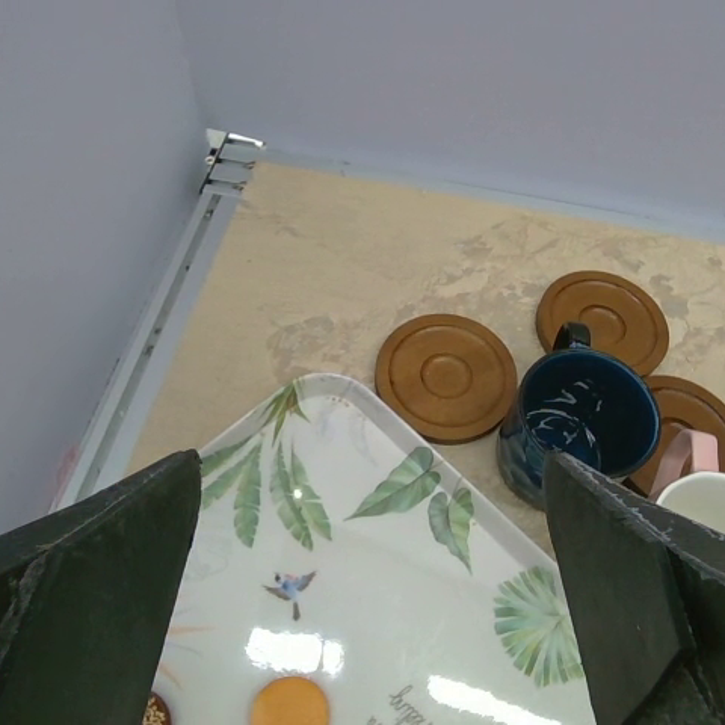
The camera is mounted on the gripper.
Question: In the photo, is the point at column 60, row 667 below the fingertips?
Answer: yep

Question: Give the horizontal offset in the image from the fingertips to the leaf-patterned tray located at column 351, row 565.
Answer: 24 millimetres to the left

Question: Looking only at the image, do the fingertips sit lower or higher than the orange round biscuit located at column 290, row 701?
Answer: higher

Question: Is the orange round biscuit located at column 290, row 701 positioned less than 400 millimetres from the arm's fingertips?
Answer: yep

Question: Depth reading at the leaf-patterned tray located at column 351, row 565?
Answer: roughly 382 millimetres

